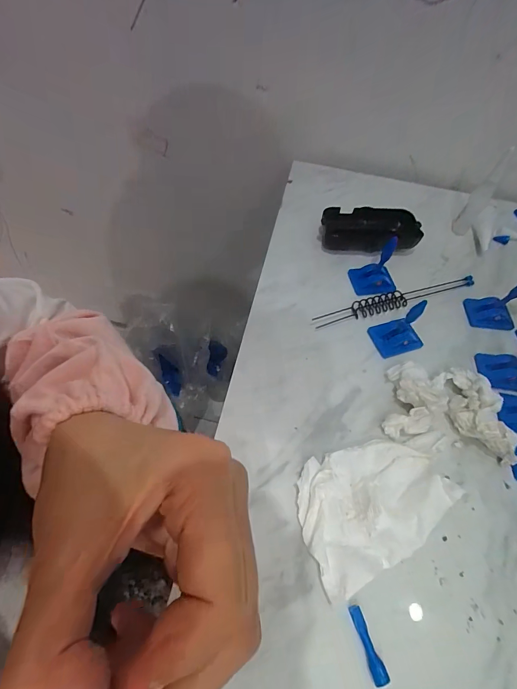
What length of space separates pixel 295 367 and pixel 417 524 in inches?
5.79

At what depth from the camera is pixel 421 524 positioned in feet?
0.751

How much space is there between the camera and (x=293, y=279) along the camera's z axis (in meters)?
0.353

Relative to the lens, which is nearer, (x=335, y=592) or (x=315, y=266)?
(x=335, y=592)

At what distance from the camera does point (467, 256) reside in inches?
15.26

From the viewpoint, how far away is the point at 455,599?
0.223m

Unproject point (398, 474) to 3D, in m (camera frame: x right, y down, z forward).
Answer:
(0.105, 0.098, 0.254)

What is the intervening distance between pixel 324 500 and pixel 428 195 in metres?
0.405

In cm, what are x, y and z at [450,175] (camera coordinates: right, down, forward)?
(25.1, -22.1, 44.1)

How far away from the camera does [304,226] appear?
39.2 centimetres

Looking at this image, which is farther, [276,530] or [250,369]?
[250,369]

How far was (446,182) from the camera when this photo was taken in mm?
449

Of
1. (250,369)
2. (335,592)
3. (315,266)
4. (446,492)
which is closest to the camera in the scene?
(335,592)

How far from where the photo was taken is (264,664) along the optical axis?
0.200m

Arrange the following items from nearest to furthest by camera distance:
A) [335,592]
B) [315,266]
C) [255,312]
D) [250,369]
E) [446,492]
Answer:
[335,592] → [446,492] → [250,369] → [255,312] → [315,266]

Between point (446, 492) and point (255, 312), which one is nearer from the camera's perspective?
point (446, 492)

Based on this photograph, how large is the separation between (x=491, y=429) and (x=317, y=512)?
0.146 metres

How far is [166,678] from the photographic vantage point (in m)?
0.085

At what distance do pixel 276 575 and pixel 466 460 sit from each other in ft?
0.566

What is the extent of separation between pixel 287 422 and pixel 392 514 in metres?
0.098

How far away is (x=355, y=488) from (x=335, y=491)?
0.049 ft

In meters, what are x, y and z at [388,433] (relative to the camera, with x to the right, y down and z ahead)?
(0.105, 0.072, 0.272)

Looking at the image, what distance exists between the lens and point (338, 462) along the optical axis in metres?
0.254
